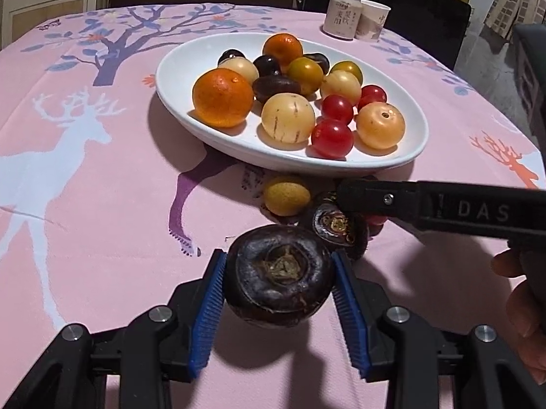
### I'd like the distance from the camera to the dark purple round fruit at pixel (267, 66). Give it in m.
0.277 m from the camera.

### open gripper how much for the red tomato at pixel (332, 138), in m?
I'd put it at 0.031 m.

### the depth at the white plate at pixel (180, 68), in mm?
Around 264 mm.

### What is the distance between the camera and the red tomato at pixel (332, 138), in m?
It's 0.211 m away.

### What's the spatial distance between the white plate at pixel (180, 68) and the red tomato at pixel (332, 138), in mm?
I get 163 mm.

